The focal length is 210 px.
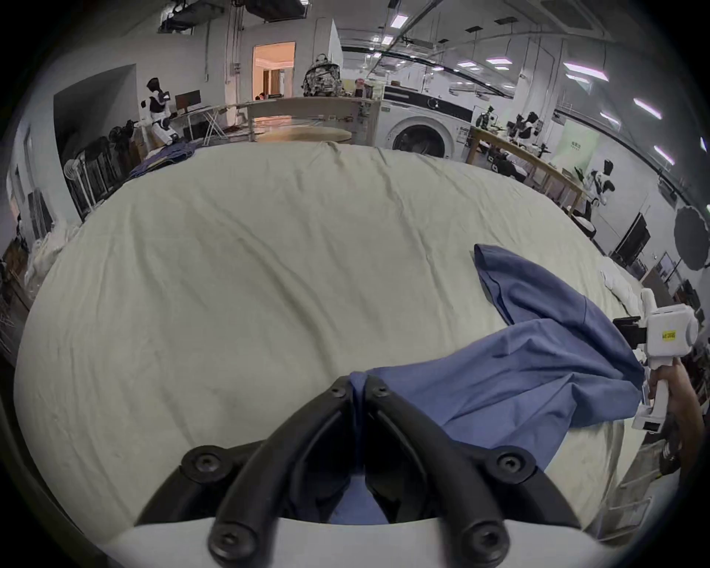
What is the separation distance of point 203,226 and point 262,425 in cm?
29.1

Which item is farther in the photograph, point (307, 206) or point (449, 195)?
point (449, 195)

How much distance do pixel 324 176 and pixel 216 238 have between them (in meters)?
0.267

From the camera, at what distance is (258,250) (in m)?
0.246

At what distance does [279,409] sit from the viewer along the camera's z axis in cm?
14.4

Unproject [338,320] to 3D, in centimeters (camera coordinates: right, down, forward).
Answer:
(-1.6, 3.5, 20.4)

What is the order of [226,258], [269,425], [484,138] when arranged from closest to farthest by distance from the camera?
[269,425], [226,258], [484,138]

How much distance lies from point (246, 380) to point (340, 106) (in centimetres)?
143.0

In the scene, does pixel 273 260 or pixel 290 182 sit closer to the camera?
pixel 273 260

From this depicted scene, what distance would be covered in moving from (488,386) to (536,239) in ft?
1.467

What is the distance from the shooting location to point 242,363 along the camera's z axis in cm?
16.1

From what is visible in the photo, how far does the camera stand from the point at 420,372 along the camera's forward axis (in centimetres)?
15.2

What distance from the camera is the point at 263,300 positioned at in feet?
0.668

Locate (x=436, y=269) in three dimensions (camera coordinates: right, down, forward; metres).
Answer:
(0.108, -0.020, 0.267)

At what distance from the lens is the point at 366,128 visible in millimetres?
1119

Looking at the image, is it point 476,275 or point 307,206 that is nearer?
point 476,275

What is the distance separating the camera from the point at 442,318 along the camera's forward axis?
0.220 metres

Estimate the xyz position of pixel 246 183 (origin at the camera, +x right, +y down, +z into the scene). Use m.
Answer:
(-0.223, -0.207, 0.365)

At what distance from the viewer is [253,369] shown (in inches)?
6.32

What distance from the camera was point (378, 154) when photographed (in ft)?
1.929

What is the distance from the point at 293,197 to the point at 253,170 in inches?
7.57

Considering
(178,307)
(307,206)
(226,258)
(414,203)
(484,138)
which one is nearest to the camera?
(178,307)

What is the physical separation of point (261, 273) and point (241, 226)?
0.106m
